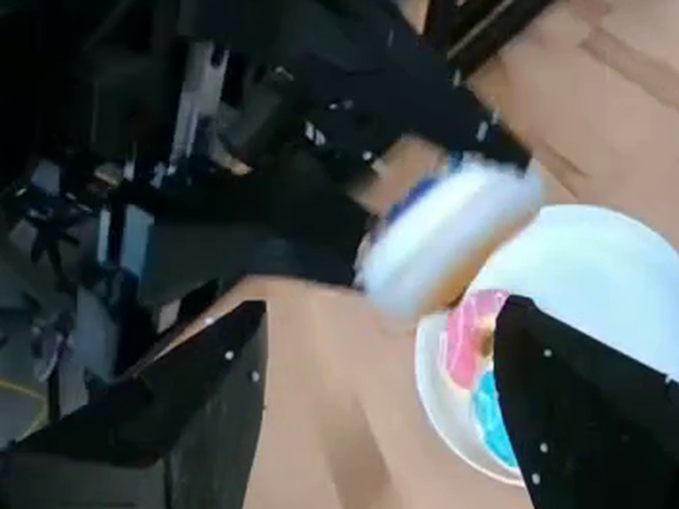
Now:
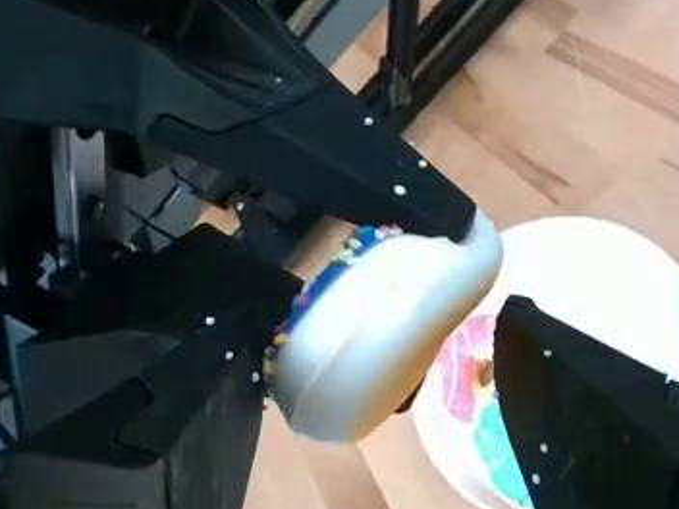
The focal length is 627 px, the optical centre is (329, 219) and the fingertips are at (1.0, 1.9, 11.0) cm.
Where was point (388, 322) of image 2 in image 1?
[456, 232]
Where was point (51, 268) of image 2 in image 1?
[161, 173]
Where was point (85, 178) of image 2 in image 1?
[206, 101]
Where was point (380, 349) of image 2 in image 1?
[445, 255]
